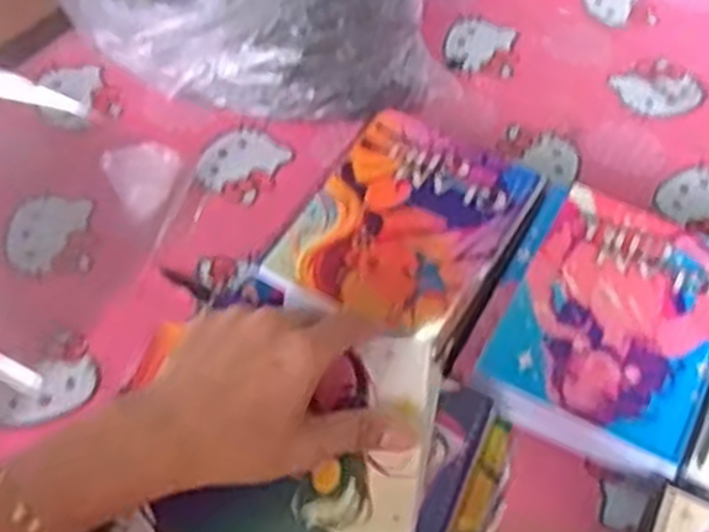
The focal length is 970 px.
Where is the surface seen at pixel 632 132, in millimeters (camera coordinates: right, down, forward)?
(255, -124, 875)

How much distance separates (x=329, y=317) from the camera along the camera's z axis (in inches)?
20.53

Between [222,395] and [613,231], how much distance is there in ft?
1.304

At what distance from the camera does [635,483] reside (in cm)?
67.0

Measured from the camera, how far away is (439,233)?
748 mm

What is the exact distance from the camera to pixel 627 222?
76.4cm

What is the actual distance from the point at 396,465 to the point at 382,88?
0.424 m

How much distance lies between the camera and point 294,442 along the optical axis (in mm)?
484

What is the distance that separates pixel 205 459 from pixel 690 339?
39.1 cm

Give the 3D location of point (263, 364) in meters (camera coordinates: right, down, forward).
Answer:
(-0.044, 0.048, 0.483)

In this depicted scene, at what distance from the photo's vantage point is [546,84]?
912mm

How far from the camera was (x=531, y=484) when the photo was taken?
0.667m

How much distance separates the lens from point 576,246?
0.744 m

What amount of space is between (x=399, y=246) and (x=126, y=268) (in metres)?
0.215

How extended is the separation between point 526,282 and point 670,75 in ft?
1.086

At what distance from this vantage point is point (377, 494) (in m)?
0.507

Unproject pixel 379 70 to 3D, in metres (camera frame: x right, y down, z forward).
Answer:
(0.023, -0.173, 0.839)
